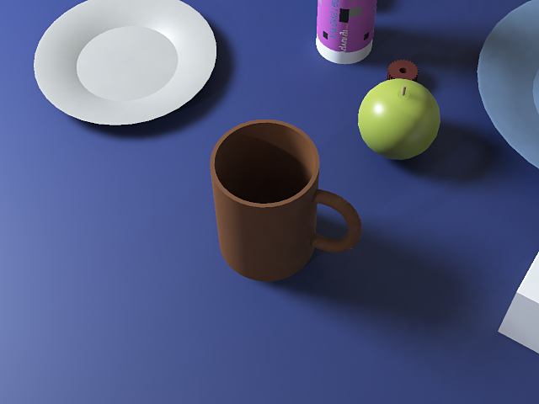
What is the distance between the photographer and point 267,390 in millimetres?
604

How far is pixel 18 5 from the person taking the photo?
0.825 metres

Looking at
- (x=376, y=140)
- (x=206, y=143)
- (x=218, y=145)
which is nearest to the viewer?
(x=218, y=145)

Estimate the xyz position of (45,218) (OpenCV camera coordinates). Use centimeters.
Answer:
(-17.9, 1.3, 68.8)

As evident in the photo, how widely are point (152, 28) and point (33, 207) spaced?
21.3 cm

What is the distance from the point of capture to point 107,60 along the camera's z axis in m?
0.778

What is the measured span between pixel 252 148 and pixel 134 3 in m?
0.256

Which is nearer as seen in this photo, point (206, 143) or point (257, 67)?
point (206, 143)

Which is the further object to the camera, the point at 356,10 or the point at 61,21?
the point at 61,21

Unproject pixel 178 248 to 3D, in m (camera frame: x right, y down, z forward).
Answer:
(-0.071, 0.036, 0.671)

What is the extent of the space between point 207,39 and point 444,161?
240mm

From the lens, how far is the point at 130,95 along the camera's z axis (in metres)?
0.754

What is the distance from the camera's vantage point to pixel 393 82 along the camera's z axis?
68.6 centimetres

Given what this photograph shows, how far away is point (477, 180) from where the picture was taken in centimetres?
70.3

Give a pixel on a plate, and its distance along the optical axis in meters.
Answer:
(125, 60), 0.778 meters

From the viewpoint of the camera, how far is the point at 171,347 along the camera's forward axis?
62.4 centimetres

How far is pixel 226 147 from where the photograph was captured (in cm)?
61.1

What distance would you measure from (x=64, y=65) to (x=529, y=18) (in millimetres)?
422
